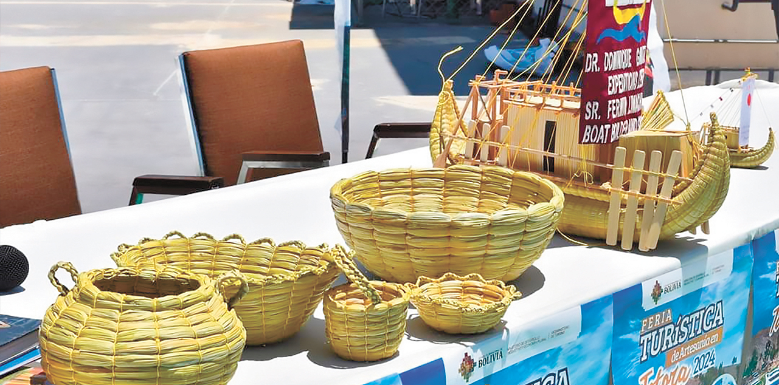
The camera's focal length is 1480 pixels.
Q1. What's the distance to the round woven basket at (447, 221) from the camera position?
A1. roughly 2.43 meters

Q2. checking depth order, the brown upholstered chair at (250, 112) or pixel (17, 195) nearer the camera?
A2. pixel (17, 195)

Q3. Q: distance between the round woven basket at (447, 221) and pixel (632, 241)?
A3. roughly 0.47 meters

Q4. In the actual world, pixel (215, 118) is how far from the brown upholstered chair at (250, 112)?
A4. roughly 0.13 meters

